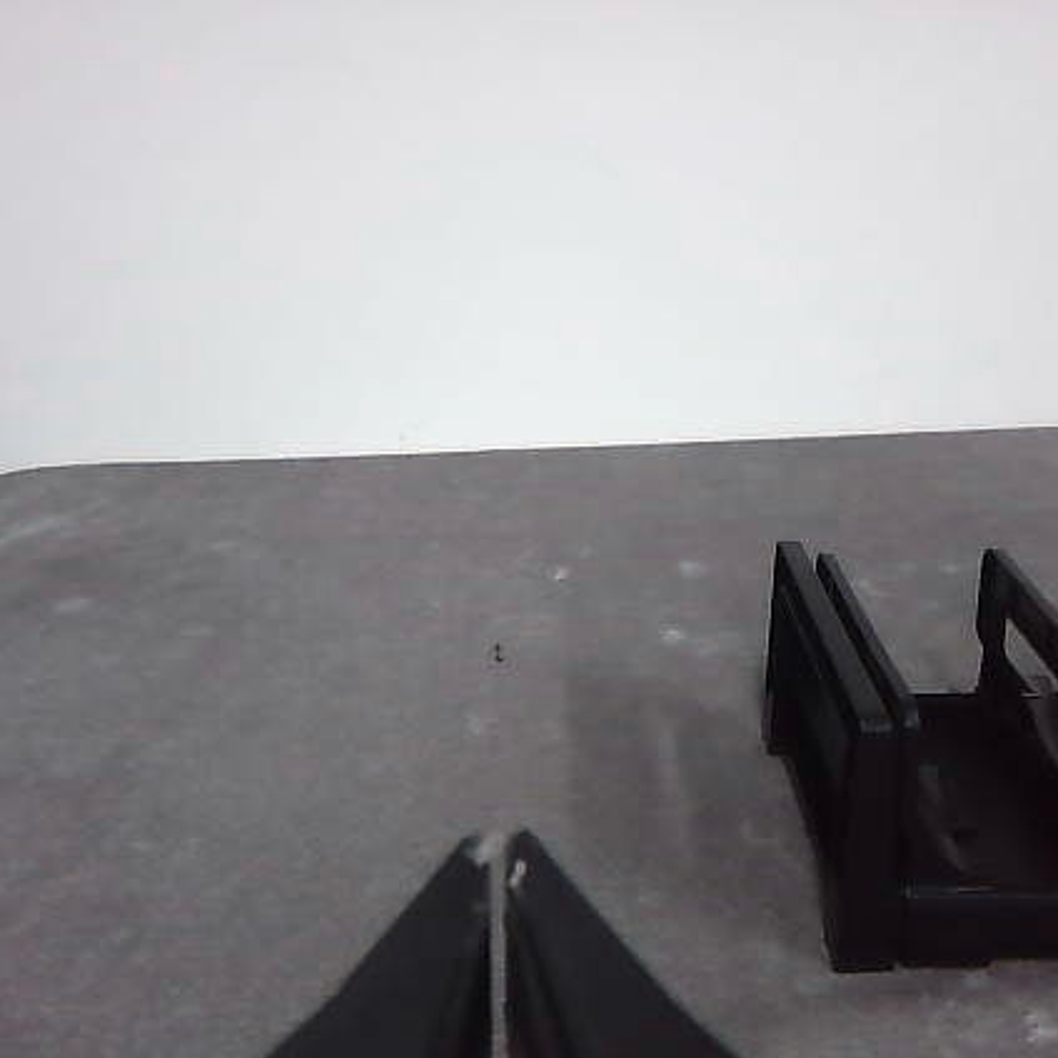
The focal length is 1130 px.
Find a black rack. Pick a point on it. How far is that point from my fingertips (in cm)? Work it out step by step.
Where the fingertips would meet: pixel (506, 872), depth ≈ 12.3 cm
Black rack: pixel (1029, 784), depth ≈ 35.7 cm
Forward = object depth − fingertip depth = 35.7 − 12.3 = 23.4 cm
Right of the fingertips ≈ 16.6 cm
Down from the fingertips ≈ 2.8 cm
Total distance = √(forward² + right² + down²) = √(23.4² + 16.6² + 2.8²) = 28.8 cm
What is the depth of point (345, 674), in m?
0.471
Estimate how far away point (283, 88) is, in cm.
65.2
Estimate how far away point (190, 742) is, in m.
0.427
